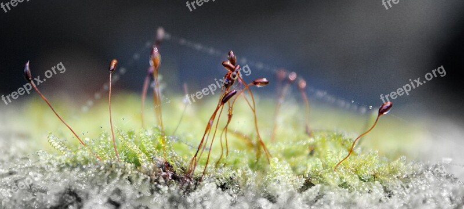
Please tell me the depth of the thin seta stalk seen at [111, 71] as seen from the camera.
0.059 meters
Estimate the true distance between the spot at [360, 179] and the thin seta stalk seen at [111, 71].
0.033 meters
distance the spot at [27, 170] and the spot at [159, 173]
0.015 meters
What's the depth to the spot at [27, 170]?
0.055 meters
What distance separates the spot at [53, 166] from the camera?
0.055 meters
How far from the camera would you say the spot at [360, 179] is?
0.058 meters
